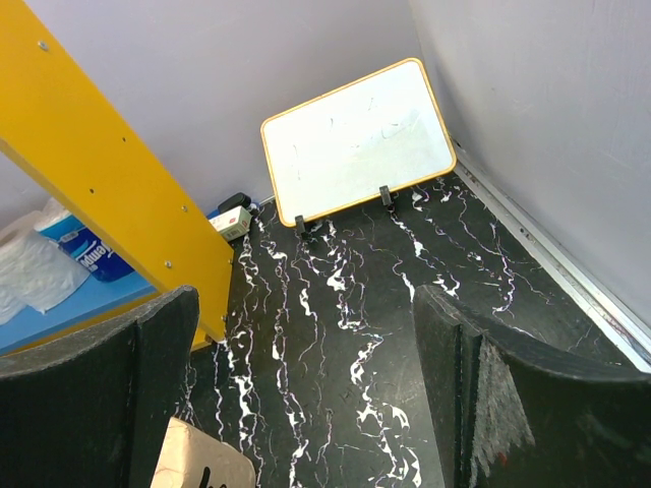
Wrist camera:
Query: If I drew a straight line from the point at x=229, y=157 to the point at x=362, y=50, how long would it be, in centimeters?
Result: Close to 31.7 cm.
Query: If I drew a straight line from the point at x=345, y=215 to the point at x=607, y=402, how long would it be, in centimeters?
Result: Close to 62.8 cm.
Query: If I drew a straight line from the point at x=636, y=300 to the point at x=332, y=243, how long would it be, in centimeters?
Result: Close to 39.3 cm.
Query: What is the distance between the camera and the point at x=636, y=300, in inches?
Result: I'd say 15.4 in.
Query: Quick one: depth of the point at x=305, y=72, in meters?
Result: Depth: 0.713 m.
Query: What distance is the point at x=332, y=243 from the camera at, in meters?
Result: Roughly 0.641 m from the viewpoint.
